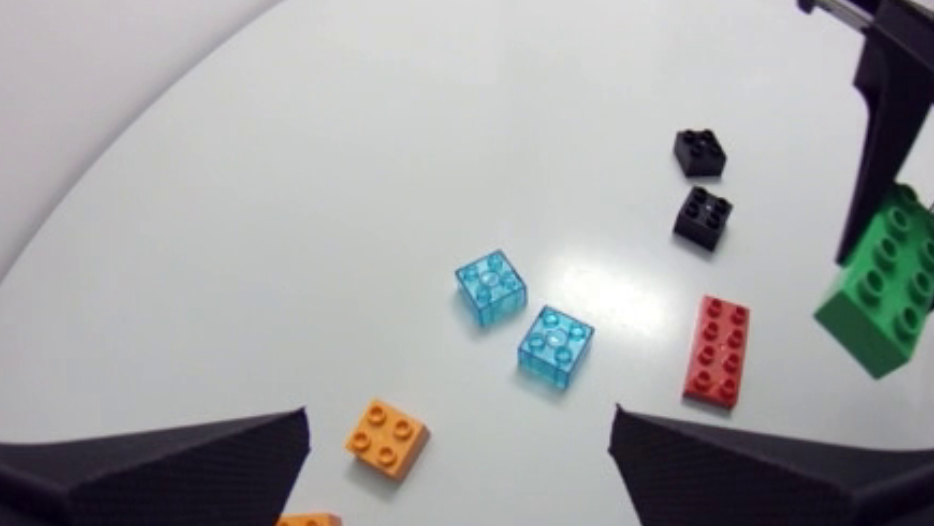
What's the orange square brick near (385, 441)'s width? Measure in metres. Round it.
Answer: roughly 0.03 metres
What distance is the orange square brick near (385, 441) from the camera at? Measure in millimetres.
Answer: roughly 237 millimetres
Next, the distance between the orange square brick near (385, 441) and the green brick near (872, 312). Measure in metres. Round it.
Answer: roughly 0.22 metres
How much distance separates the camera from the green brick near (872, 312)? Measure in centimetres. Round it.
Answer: roughly 10 centimetres
